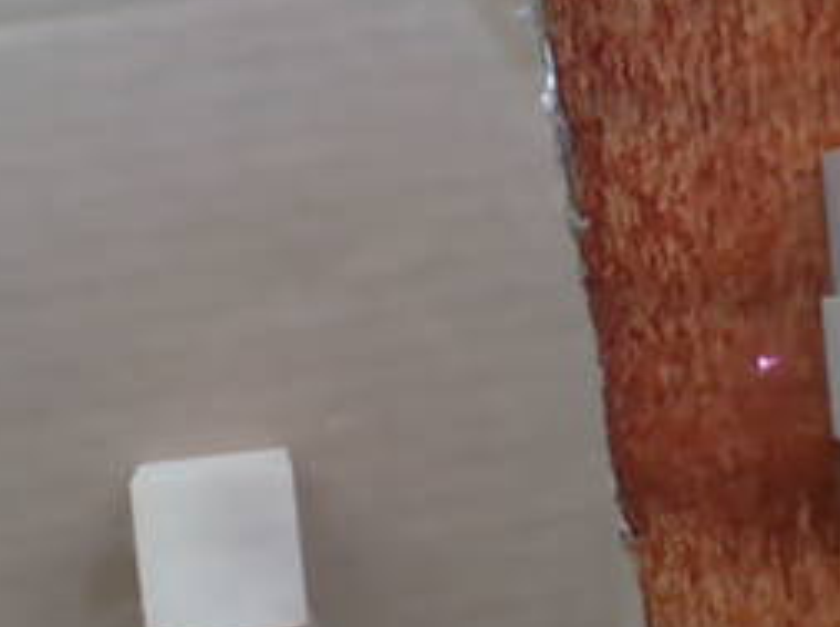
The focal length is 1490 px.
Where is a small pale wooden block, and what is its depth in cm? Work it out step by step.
Location: (214, 505)
Edge pixels: (136, 557), (298, 538)
Size in pixels = √((298 - 136)² + (557 - 538)²) = 163 px
Real size ≈ 2.9 cm
Distance from the camera = focal length × real size / size in pixels = 1490 × 2.9 / 163 = 26.5 cm
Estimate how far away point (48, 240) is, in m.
0.298
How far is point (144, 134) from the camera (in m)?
0.298
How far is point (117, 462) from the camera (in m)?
0.300
